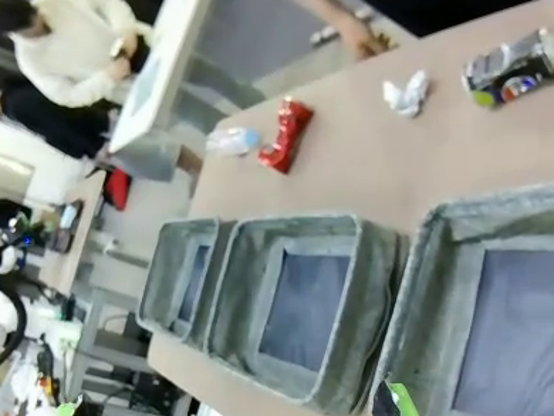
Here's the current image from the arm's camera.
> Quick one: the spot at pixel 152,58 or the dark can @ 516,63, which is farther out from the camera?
the spot at pixel 152,58
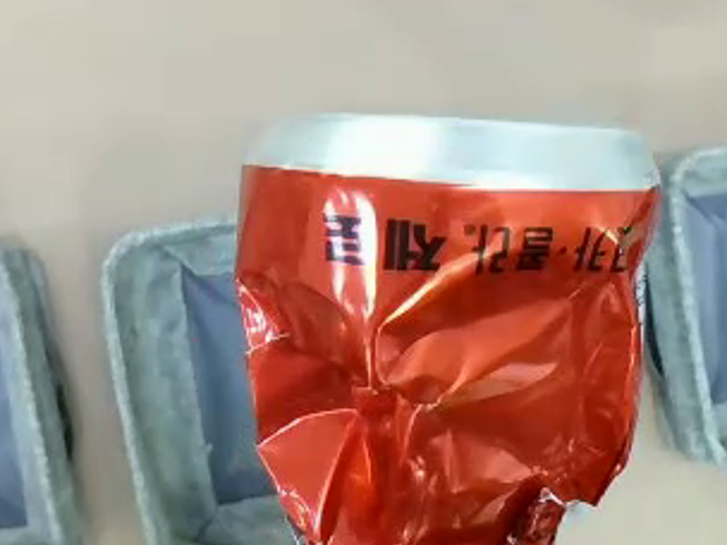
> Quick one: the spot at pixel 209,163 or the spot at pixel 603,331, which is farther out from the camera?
the spot at pixel 209,163
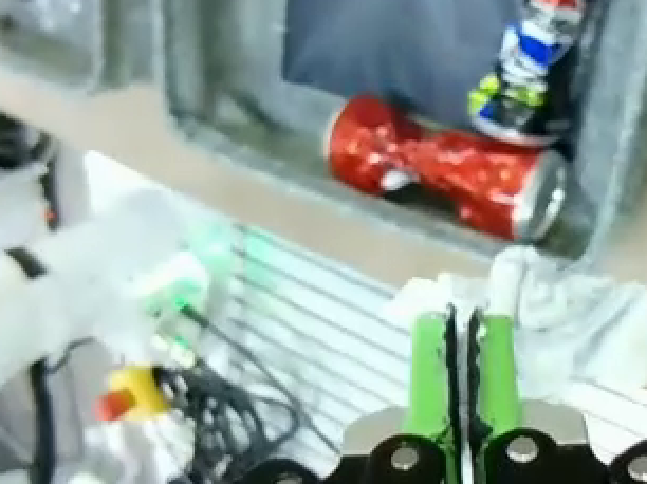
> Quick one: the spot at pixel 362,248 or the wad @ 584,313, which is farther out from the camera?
the spot at pixel 362,248
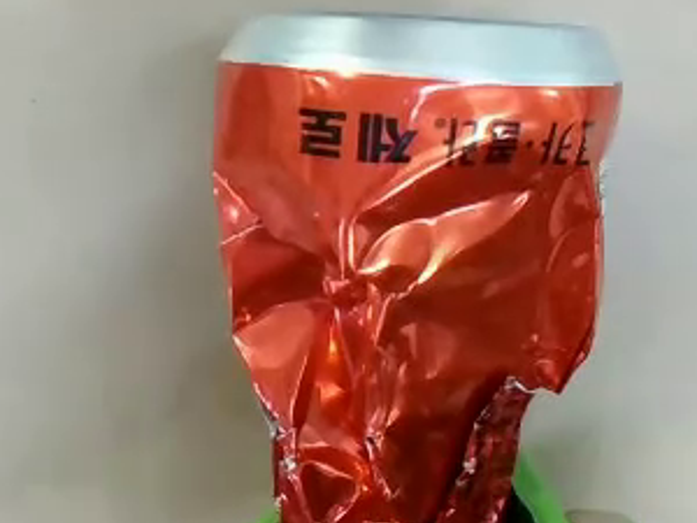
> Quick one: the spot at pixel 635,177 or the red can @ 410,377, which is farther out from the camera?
the spot at pixel 635,177
